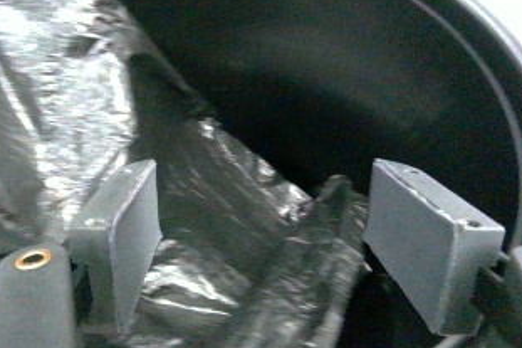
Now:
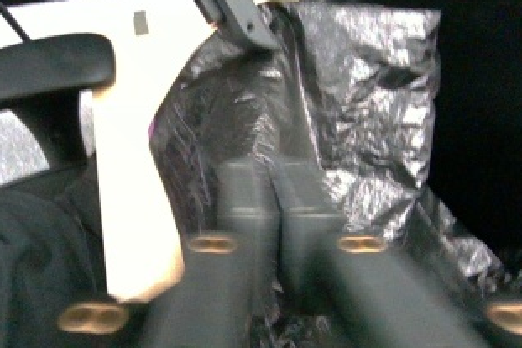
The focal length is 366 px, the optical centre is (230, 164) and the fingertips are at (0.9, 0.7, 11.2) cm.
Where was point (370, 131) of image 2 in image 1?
[72, 98]
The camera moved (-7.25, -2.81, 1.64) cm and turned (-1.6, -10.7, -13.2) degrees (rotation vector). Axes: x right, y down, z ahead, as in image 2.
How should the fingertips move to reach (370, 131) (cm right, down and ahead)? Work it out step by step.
In image 1: (72, 98)
Lens distortion: small
Corrected for the turn = (72, 98) rotated by (1.6, 10.7, 13.2) degrees = (166, 66)
Disparity in x = 166 - 370 = -204 px
Pixels from centre = 166 - 230 = -64 px
Depth = (focal length × move right - pixels from centre × move ahead) / disparity = (366 × (-7.25) - (-64) × 1.64) / (-204) = (-2653.5 - (-104.96)) / (-204) = -2548.54 / (-204) = 12.5 cm
Right of the camera = (x - centre x) × depth / focal length = (370 - 230) × 12.5 / 366 = 4.8 cm
Down from the camera = (y - centre y) × depth / focal length = (131 - 164) × 12.5 / 366 = -1.1 cm
From the fingertips = (right, down, depth) - fingertips = (4.8, -1.1, 12.5) - (0.9, 0.7, 11.2) = (3.9, -1.8, 1.3) cm
Would closing now pinch that exact spot? no
